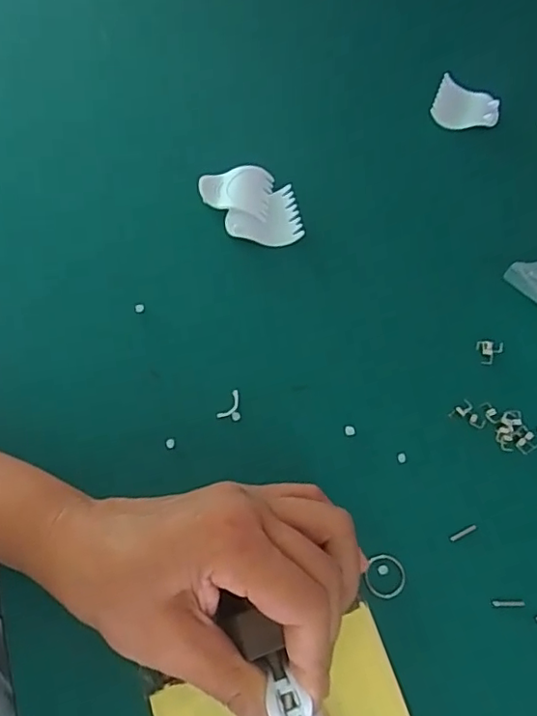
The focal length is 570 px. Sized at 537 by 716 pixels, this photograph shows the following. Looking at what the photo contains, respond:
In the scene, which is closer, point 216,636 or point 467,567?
point 216,636

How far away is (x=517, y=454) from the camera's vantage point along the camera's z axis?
323 mm

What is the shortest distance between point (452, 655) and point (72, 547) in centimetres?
19.0

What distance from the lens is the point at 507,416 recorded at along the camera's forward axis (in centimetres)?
32.9

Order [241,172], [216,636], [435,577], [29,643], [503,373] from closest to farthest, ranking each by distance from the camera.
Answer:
[216,636], [29,643], [435,577], [503,373], [241,172]

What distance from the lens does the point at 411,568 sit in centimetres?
29.6

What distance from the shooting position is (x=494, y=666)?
28.2 centimetres

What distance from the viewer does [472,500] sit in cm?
31.2

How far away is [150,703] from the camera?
26.2cm

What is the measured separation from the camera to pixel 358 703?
26.1 cm

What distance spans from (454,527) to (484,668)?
2.63 inches

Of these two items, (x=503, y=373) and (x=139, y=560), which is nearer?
(x=139, y=560)

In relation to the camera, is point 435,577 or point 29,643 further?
point 435,577

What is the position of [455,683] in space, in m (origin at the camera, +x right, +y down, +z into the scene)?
(0.091, 0.159, 0.280)

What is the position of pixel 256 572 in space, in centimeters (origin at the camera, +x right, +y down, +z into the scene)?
(-0.5, 8.2, 21.9)

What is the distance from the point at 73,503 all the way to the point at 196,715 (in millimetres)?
110

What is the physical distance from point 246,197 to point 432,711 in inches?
12.15

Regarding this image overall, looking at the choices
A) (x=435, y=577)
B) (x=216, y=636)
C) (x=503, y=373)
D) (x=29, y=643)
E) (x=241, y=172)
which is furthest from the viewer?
(x=241, y=172)

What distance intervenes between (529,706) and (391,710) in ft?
0.23

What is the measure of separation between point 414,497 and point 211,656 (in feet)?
0.46

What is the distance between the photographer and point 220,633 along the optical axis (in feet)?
0.75

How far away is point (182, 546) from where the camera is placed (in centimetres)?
22.4

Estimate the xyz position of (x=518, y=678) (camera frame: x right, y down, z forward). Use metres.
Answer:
(0.121, 0.156, 0.280)
